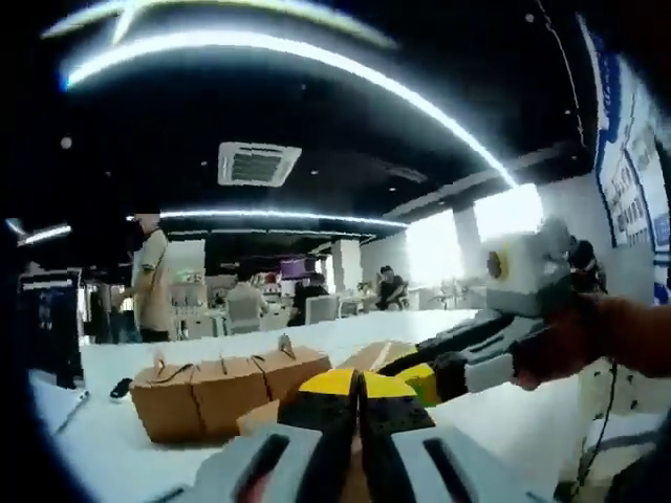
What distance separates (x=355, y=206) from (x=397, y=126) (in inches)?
92.92

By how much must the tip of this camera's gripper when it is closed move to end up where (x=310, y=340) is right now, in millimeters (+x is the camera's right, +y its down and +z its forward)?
(-151, 211, 657)

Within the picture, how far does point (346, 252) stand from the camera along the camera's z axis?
6194 mm

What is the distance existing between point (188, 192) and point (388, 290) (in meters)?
3.698

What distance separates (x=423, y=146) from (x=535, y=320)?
3070mm

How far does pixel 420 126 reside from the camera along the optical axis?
2137 millimetres

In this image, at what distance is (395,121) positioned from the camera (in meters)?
2.047

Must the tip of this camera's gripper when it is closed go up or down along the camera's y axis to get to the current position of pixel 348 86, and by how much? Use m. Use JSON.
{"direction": "up", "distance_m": 1.705}

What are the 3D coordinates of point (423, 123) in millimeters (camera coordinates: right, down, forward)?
(825, -1707, 2082)

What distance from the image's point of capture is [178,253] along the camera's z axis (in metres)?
3.152

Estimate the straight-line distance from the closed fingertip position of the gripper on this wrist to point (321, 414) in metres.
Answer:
0.058

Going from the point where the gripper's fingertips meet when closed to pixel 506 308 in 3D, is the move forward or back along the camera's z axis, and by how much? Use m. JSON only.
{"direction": "forward", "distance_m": 0.024}

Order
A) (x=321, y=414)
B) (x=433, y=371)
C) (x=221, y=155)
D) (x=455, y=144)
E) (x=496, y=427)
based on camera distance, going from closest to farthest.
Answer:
(x=321, y=414)
(x=433, y=371)
(x=496, y=427)
(x=221, y=155)
(x=455, y=144)

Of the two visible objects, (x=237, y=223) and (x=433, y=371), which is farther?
(x=237, y=223)

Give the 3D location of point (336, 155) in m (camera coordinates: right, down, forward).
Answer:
(-0.213, -1.480, 2.611)

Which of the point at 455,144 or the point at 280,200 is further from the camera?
the point at 280,200

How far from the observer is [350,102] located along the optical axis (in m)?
1.713

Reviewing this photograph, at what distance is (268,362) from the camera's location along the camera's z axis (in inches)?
10.62

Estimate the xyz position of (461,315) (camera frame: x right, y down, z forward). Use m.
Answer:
(0.450, 0.192, 0.820)

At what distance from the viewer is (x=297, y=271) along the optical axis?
335.8cm

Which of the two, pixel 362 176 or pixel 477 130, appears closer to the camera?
pixel 477 130

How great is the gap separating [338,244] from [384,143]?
391.7 cm

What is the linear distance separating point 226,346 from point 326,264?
18.503 ft

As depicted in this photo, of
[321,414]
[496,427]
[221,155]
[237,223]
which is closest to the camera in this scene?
[321,414]

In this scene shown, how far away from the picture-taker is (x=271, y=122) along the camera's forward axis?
1.786 m

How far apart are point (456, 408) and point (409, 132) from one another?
110.54 inches

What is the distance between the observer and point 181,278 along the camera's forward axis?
307.6 cm
